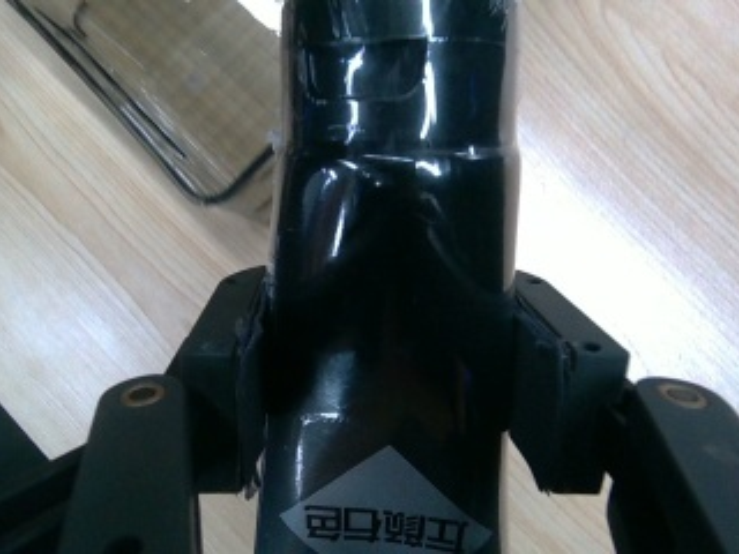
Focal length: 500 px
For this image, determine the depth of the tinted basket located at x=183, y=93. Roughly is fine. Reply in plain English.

It's 24 cm away.

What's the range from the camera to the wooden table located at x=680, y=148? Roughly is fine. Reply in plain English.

Approximately 22 cm.

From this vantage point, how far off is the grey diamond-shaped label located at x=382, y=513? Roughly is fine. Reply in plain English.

Depth: 8 cm.

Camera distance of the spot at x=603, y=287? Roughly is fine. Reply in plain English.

Roughly 22 cm from the viewpoint.

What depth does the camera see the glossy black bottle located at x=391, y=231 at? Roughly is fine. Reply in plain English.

7 cm or so.

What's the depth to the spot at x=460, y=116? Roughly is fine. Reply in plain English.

Roughly 7 cm.

